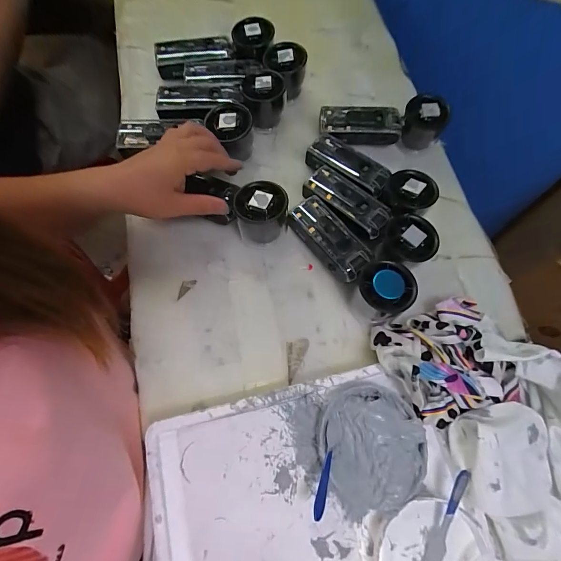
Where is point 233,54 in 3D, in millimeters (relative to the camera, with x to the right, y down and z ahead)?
(-67, -324, 490)

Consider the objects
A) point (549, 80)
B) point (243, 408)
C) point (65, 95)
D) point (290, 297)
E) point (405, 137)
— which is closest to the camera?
point (243, 408)

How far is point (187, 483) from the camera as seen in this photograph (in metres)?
0.29

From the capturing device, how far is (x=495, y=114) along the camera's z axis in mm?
977

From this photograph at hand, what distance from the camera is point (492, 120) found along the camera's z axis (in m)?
1.00

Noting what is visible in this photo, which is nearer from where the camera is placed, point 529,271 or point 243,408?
point 243,408

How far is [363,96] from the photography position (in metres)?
0.58

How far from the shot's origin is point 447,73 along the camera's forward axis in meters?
0.83

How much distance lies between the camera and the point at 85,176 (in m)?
0.34

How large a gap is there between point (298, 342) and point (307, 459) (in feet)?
0.37

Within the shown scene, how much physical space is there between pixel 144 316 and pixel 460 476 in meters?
0.34

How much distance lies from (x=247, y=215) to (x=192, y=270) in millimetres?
91

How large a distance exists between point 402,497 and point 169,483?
20.1 cm

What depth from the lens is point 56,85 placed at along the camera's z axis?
2.130 feet

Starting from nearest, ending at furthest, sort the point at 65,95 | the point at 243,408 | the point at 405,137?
1. the point at 243,408
2. the point at 405,137
3. the point at 65,95

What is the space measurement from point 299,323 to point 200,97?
0.32 meters

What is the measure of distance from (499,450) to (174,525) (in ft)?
0.93

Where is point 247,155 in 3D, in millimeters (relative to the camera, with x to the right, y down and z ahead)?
(-43, -164, 446)

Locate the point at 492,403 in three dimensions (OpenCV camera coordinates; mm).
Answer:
(202, 117, 324)

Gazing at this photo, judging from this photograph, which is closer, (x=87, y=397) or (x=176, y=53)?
(x=87, y=397)

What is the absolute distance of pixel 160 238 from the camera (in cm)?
40.2

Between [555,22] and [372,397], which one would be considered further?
[555,22]

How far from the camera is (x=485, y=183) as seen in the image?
4.251 ft
